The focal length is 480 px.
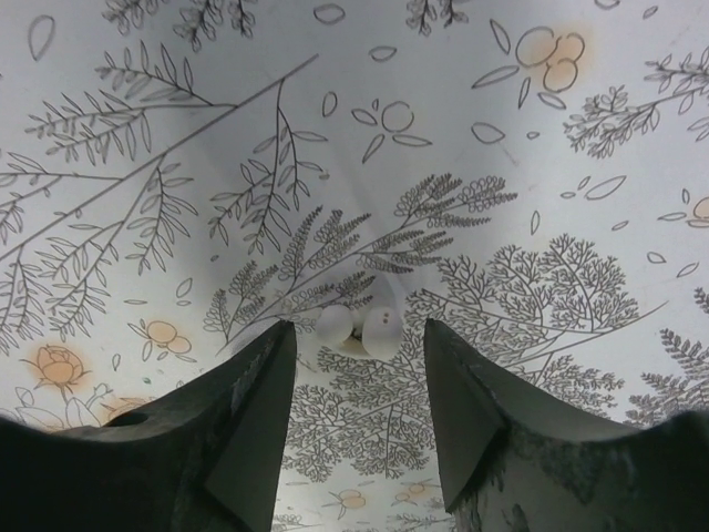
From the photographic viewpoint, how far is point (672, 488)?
0.035 metres

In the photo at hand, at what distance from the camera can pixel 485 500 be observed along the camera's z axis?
7.5 centimetres

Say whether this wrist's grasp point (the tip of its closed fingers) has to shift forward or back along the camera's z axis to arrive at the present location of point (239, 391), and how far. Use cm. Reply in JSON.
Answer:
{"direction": "back", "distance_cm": 6.0}

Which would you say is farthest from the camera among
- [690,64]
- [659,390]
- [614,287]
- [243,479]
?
[659,390]

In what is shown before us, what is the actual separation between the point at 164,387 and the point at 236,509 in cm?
11.0

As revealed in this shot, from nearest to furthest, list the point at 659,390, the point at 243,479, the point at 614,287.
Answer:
the point at 243,479 → the point at 614,287 → the point at 659,390

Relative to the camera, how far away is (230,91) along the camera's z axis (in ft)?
0.397

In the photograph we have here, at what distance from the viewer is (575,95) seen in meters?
0.120

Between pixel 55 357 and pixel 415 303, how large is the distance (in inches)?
5.09

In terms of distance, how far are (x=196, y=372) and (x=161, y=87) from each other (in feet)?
0.328

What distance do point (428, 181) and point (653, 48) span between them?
62 millimetres

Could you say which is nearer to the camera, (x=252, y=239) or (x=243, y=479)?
(x=243, y=479)

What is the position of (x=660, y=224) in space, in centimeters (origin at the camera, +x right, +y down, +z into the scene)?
(9.1, -1.2, 13.9)

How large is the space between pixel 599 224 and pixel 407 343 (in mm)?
71

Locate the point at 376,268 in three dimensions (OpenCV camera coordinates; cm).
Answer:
(0.7, 0.1, 14.9)

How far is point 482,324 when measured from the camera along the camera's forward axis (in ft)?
0.526

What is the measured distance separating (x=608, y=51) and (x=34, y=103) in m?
0.144

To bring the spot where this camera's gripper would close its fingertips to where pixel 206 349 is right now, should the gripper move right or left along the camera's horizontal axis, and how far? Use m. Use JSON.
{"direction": "left", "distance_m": 0.053}

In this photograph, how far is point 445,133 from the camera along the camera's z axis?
0.126 metres

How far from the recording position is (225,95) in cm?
12.1

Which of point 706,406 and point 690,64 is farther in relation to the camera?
point 706,406

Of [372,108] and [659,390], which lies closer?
[372,108]

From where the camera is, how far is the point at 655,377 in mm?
173

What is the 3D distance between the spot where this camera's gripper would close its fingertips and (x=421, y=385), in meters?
0.043

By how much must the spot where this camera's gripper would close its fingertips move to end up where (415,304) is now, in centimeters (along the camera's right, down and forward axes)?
(1.9, -0.8, 0.7)

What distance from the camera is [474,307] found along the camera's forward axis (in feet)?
0.515

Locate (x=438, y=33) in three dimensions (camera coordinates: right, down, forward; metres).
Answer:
(0.020, -0.055, 0.113)
